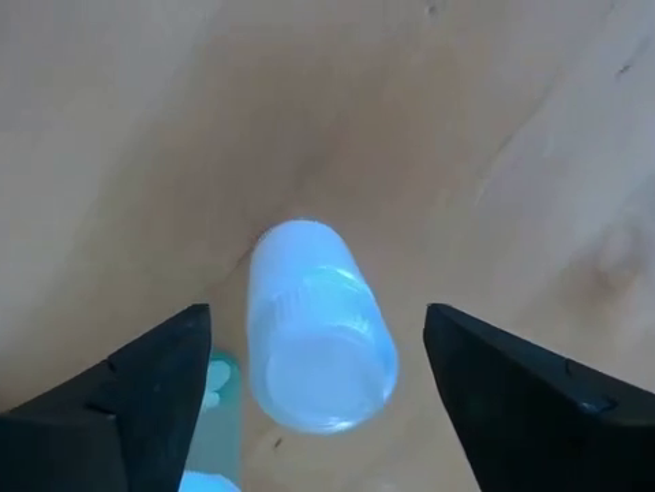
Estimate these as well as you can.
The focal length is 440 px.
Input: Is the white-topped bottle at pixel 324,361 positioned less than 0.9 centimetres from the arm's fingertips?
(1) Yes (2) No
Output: (2)
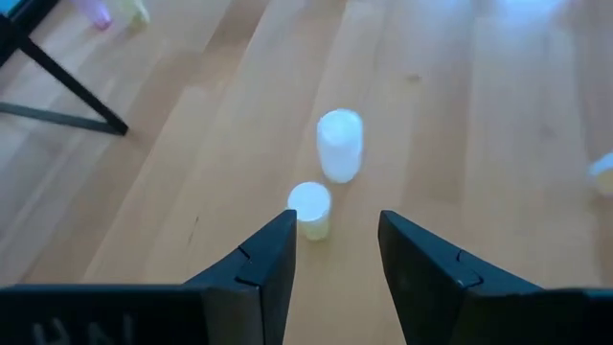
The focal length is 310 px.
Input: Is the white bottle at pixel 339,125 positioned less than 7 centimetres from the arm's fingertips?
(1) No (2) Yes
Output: (1)
